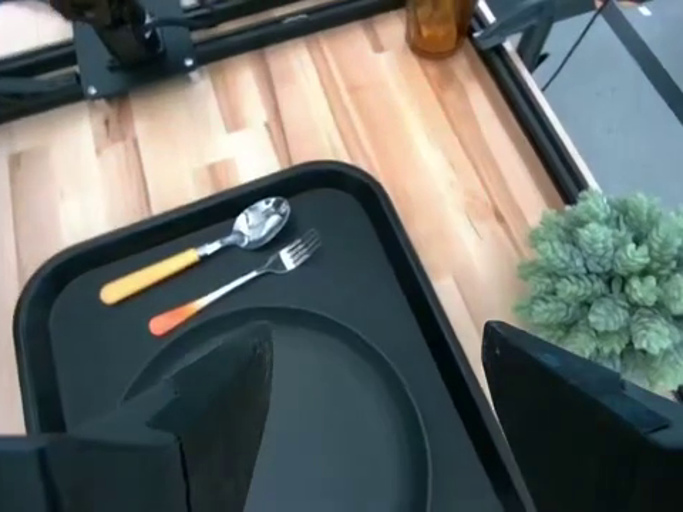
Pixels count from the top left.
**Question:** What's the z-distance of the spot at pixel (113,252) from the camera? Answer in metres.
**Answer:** about 0.438 m

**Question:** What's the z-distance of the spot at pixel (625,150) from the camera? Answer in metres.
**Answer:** about 1.487 m

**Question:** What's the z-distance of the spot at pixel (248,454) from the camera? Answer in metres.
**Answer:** about 0.086 m

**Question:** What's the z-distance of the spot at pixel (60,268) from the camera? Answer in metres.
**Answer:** about 0.426 m

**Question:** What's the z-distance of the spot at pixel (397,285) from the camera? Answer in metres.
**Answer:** about 0.426 m

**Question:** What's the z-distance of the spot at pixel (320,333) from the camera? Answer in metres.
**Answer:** about 0.394 m

